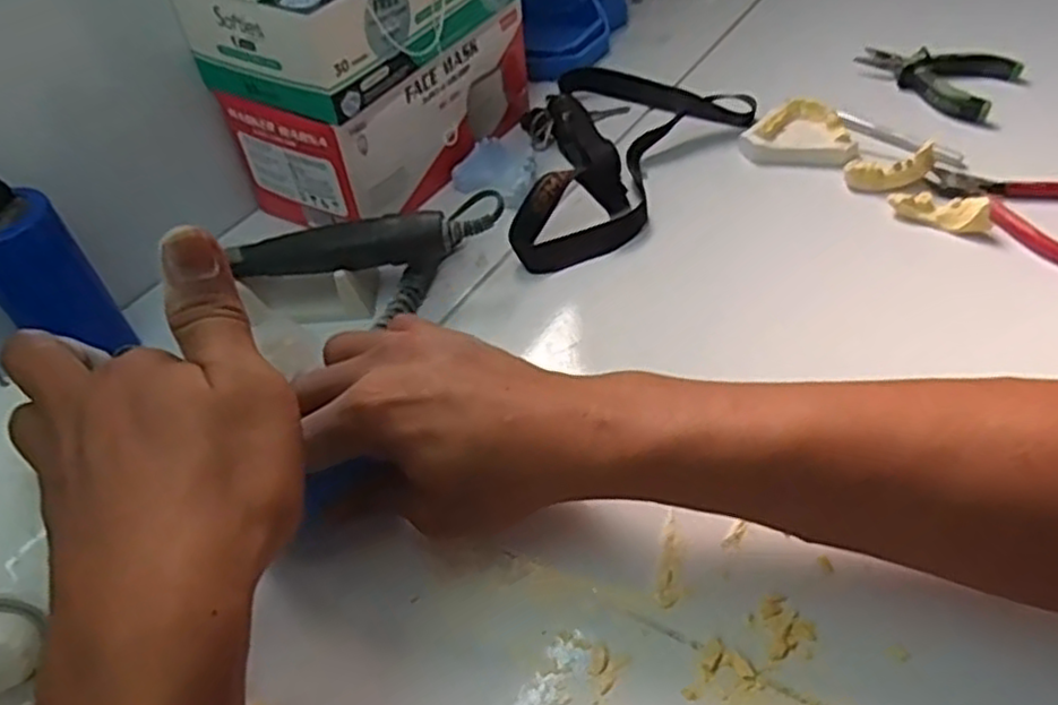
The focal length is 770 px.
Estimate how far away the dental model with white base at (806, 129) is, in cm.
54.6
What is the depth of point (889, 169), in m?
0.504
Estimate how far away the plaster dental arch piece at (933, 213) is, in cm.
48.5
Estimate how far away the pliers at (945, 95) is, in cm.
59.4
